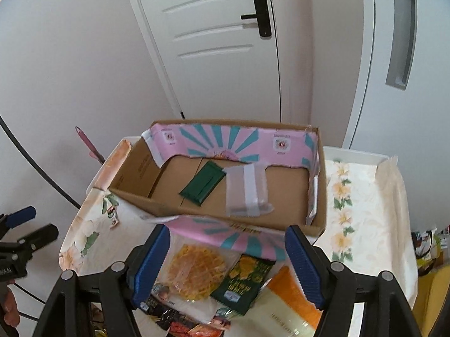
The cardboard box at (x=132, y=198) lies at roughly 25 centimeters from the camera.
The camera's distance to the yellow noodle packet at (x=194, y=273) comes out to 24 centimeters.
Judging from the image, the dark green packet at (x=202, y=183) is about 9 centimeters long.
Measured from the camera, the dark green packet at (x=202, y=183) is 35 centimeters away.
